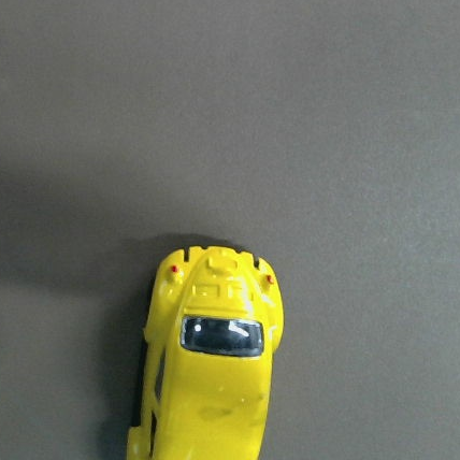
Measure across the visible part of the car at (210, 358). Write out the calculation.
Physical span ~ 4.5 cm
Opposite edges: (142, 348), (271, 367)
Span in the image = sqrt((271 - 142)**2 + (367 - 348)**2) = 130 px
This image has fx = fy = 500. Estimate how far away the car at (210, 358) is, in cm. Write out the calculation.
Depth = focal length * physical span / span in the image = 500 * 4.5 / 130 = 17.3 cm
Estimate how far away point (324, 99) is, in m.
0.174
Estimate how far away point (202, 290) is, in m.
0.162
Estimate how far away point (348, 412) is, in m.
0.202
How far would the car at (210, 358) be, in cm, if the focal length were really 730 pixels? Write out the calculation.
Depth = focal length * physical span / span in the image = 730 * 4.5 / 130 = 25.3 cm
